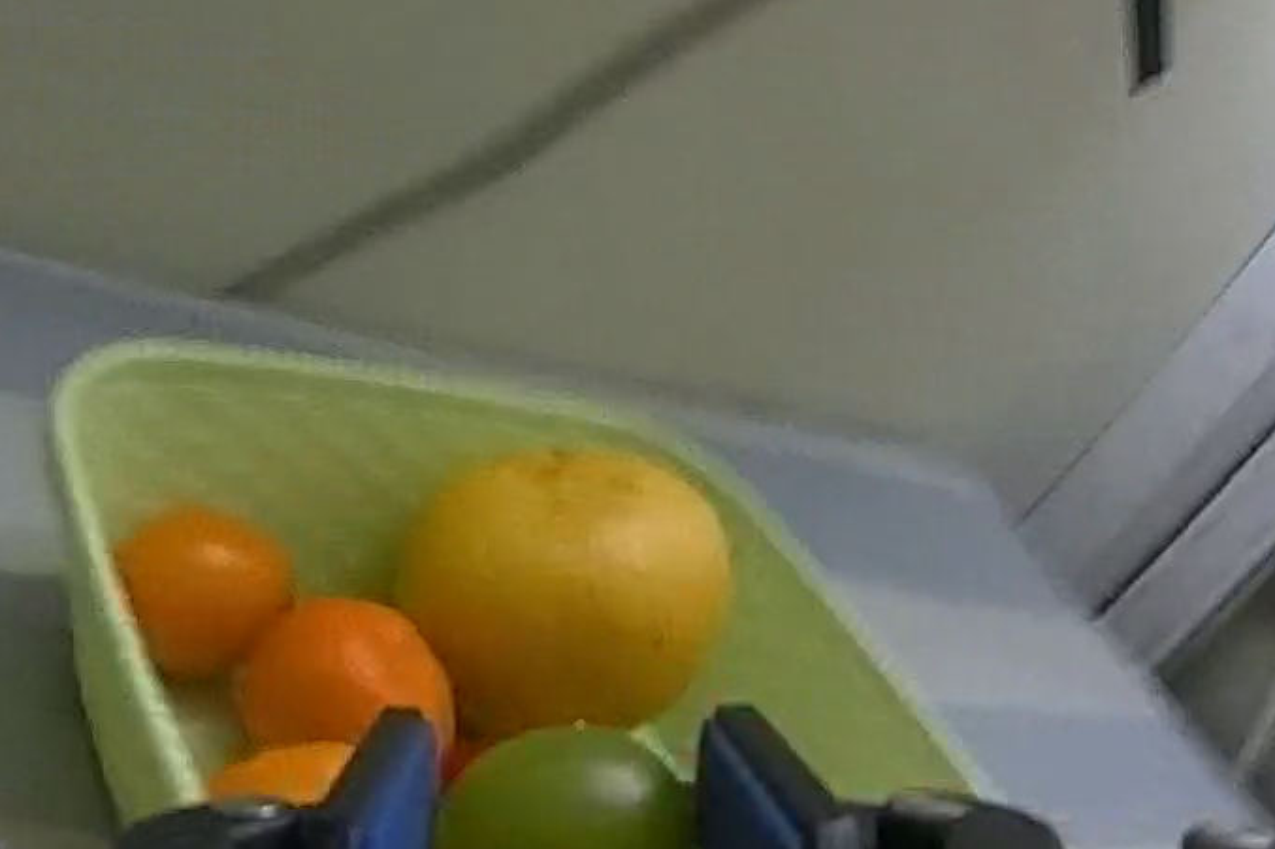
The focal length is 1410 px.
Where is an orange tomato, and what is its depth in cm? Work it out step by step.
Location: (204, 580)
Opposite edges: (159, 516), (246, 646)
Size in pixels = sqrt((246 - 159)**2 + (646 - 516)**2) = 156 px
Physical size ~ 2.8 cm
Distance from the camera = focal length * physical size / size in pixels = 1410 * 2.8 / 156 = 25.3 cm
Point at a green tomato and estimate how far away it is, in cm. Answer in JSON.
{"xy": [571, 844], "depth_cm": 13.5}
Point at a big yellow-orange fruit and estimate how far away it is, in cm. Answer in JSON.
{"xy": [571, 580], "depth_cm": 25.4}
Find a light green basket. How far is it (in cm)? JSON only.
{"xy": [330, 460], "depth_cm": 27.5}
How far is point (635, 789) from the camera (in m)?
0.139
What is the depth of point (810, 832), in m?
0.113
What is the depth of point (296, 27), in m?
0.348
